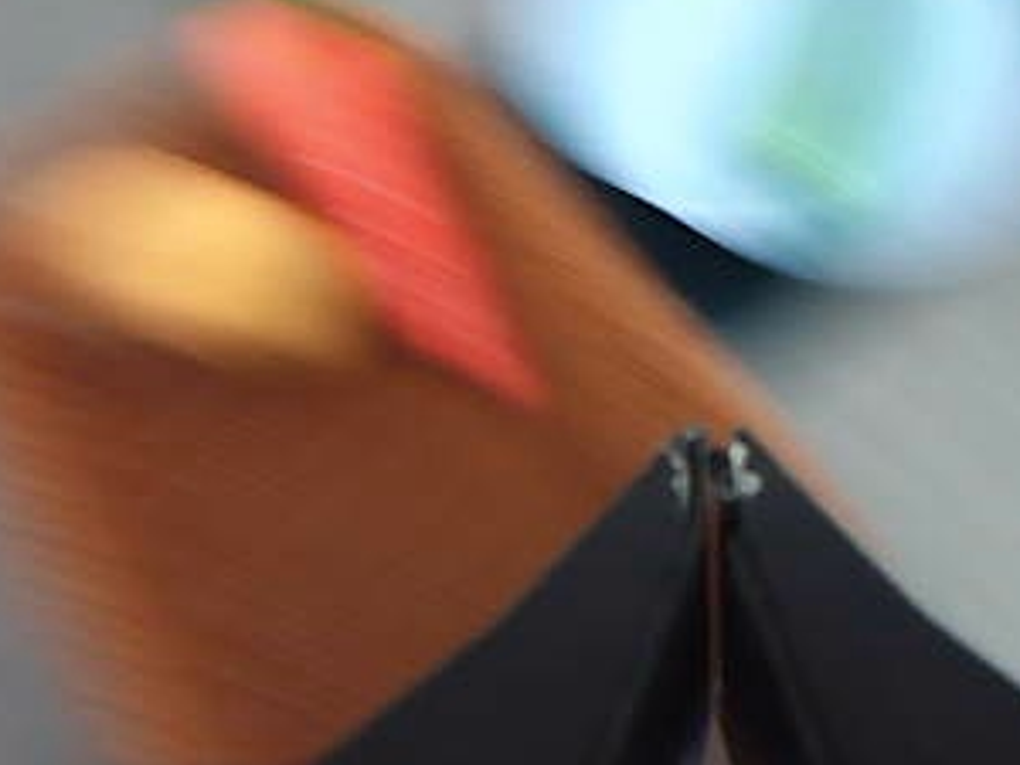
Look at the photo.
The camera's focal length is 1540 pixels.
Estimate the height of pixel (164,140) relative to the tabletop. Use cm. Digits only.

5.7

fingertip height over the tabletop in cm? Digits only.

35.2

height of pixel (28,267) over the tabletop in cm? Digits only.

4.9

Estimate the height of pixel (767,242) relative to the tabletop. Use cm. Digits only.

0.0

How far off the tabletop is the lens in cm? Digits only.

46.8

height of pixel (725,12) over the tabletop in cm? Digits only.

0.0

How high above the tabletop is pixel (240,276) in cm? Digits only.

6.4

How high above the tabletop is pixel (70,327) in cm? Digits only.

3.0

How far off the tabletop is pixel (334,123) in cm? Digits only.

7.1

